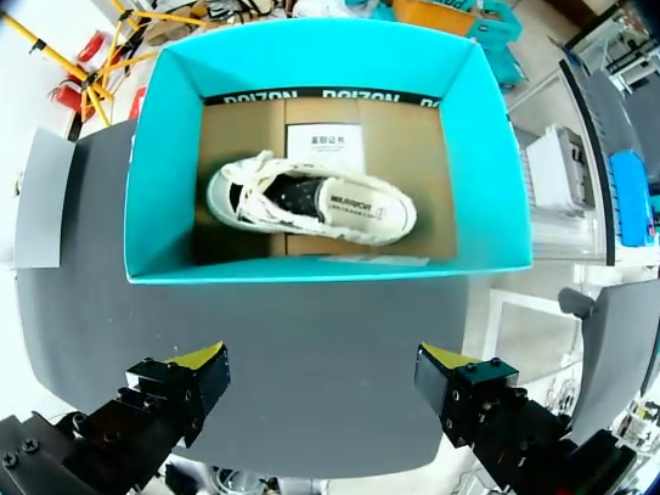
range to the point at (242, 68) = 10.8 inches
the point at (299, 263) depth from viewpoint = 10.7 inches
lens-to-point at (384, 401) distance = 13.5 inches
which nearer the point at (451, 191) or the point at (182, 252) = The point at (182, 252)
